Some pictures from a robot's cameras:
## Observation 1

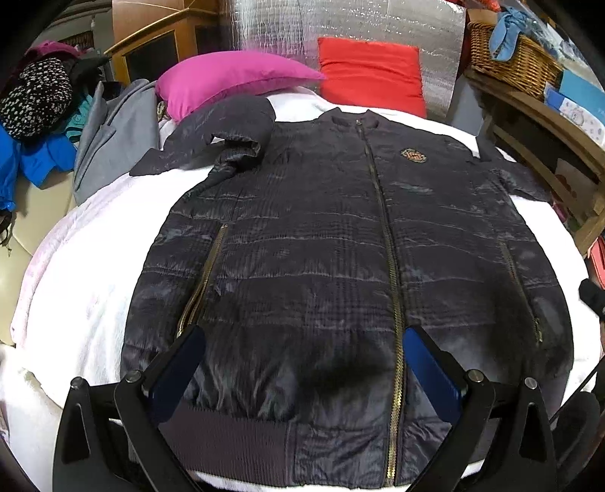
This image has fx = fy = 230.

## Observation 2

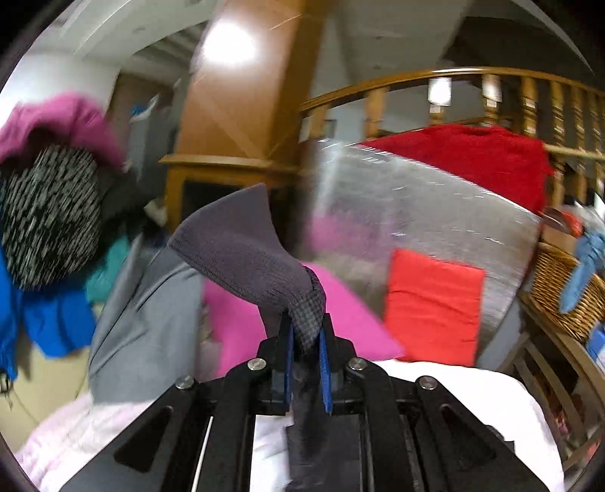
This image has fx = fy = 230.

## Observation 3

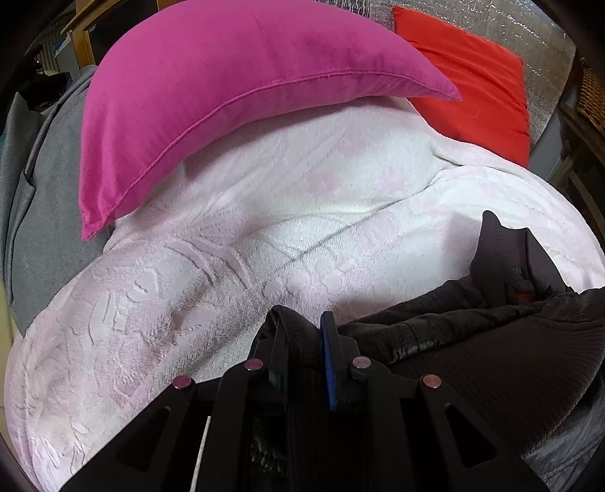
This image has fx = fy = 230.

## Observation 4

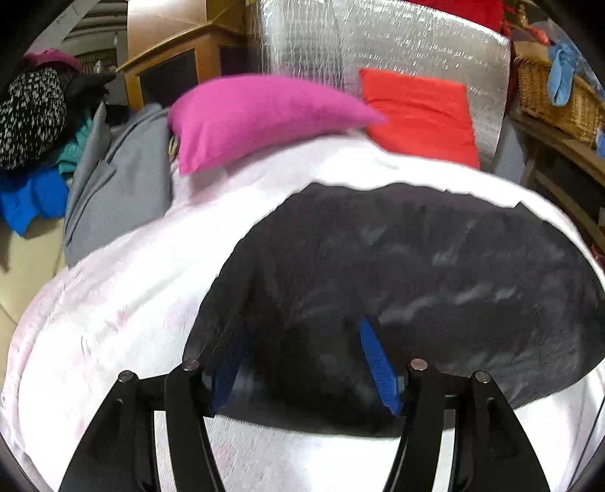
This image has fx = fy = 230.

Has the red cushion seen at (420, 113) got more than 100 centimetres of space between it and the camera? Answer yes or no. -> no
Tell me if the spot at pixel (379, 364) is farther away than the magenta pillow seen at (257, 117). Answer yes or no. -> no
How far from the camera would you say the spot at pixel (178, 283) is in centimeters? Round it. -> 23 centimetres
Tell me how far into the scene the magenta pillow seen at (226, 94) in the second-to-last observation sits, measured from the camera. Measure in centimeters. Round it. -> 11 centimetres
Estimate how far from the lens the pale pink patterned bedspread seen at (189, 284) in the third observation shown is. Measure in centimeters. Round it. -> 18 centimetres
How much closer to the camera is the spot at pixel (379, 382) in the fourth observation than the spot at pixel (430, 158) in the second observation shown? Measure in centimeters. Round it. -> 60 centimetres
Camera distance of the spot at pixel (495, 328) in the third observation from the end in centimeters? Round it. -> 74 centimetres
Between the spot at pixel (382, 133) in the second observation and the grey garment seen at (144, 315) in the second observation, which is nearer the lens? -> the grey garment seen at (144, 315) in the second observation
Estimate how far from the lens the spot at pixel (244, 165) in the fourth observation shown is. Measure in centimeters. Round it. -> 41 centimetres
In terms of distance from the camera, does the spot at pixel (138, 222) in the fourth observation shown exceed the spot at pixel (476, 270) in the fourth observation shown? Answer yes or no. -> yes
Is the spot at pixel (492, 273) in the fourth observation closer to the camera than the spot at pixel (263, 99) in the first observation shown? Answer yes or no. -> yes
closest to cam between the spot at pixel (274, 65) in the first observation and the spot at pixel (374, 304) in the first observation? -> the spot at pixel (374, 304) in the first observation
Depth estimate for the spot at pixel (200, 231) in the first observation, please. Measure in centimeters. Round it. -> 24 centimetres
